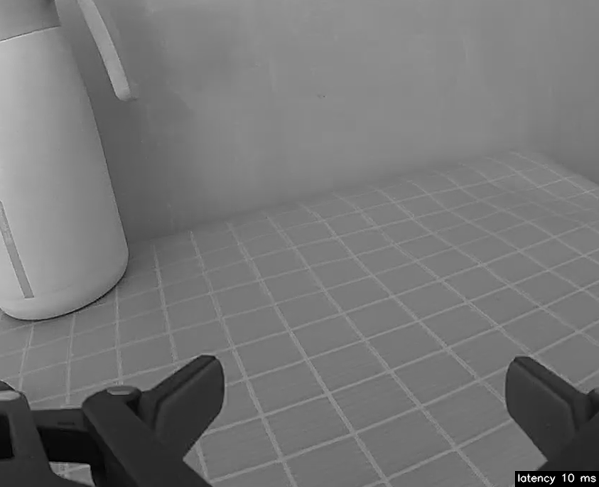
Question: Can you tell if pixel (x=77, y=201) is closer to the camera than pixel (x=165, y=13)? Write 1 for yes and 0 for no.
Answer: 1

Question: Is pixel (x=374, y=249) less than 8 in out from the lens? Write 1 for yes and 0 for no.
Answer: 0

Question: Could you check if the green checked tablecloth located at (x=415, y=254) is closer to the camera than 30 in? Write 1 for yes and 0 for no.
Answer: 1

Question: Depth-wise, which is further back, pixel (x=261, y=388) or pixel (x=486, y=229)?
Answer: pixel (x=486, y=229)

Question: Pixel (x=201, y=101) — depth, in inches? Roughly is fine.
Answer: 19

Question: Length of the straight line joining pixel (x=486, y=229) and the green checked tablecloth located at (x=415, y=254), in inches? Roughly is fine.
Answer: 3

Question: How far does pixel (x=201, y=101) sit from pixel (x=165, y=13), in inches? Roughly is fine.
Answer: 4

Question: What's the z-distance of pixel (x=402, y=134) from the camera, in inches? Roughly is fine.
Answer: 21

